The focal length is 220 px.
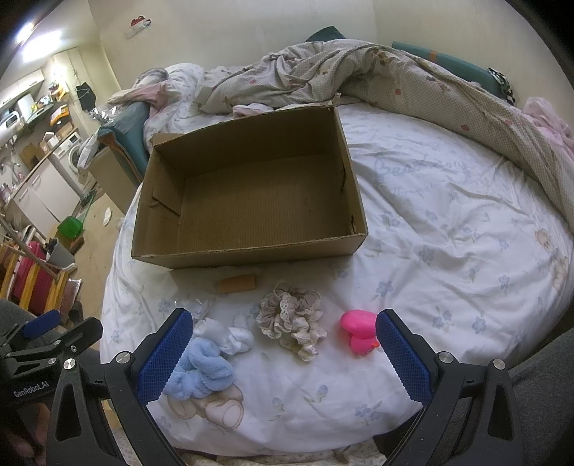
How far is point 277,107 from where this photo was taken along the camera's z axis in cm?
68.3

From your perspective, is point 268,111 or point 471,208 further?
point 268,111

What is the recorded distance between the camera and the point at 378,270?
26.9 cm

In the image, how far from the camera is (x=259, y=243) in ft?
1.042

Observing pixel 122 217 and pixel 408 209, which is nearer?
pixel 408 209

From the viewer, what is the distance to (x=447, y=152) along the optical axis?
1.251 ft

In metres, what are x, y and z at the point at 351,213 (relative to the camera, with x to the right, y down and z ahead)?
(0.081, -0.043, 0.260)

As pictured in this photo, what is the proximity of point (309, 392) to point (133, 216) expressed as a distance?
517 mm

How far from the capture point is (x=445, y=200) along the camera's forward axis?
0.297 metres

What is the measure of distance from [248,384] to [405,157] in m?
0.475

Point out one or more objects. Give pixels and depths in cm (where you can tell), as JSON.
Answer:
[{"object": "fluffy blue plush", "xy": [201, 369], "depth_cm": 18.9}, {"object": "pink rubber duck", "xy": [358, 332], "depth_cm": 19.8}, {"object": "bed", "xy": [448, 222], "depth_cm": 27.4}, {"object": "beige lace scrunchie", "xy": [290, 319]}]

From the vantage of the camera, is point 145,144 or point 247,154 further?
point 145,144

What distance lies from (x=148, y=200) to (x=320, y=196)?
0.855 ft

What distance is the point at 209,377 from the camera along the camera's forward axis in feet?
0.625

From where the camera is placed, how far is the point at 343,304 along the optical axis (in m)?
0.253

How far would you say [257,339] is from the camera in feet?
0.801

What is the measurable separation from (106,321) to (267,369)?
1.020 feet

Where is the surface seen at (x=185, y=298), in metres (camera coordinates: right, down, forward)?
(-0.145, 0.072, 0.291)
